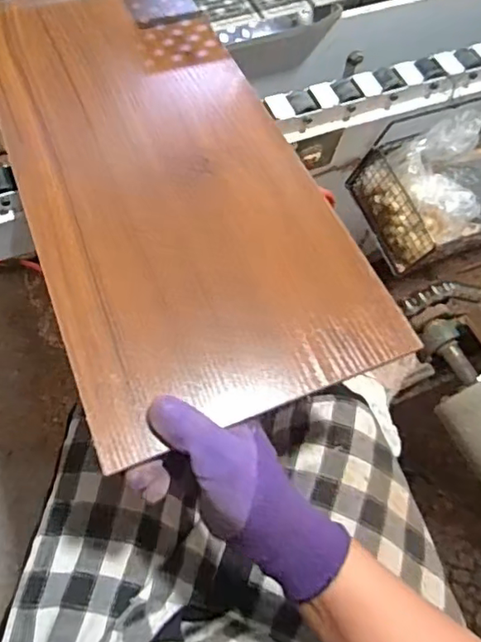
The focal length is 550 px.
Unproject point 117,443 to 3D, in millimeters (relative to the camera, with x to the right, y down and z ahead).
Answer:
(-80, 75, 364)

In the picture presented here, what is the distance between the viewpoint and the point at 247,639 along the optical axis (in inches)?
19.40

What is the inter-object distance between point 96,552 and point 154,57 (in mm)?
467

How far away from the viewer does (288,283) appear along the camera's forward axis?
0.42m

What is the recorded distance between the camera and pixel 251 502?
14.08 inches

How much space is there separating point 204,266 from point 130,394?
0.11 m

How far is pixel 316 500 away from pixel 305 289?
248 millimetres

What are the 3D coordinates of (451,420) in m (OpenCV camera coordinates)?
(0.244, 0.109, 0.723)

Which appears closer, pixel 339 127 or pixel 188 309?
pixel 188 309

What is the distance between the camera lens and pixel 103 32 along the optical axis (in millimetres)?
522

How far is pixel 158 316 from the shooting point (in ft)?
1.31

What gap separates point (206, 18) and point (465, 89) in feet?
0.96

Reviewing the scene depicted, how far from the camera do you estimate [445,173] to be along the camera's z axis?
654 millimetres

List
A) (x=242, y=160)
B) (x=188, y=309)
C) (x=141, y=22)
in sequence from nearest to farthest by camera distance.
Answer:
1. (x=188, y=309)
2. (x=242, y=160)
3. (x=141, y=22)

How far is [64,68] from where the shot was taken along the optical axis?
1.627ft

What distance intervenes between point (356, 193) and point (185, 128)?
0.29 metres

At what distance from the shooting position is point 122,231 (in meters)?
0.43

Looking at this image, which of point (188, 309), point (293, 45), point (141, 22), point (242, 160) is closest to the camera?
point (188, 309)

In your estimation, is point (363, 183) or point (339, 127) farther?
point (363, 183)

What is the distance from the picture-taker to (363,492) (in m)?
0.57

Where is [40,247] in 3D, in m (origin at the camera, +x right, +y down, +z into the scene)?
(-0.155, -0.058, 0.409)

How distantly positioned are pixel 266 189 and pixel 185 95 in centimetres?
12.8

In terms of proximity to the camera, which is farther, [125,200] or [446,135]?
[446,135]
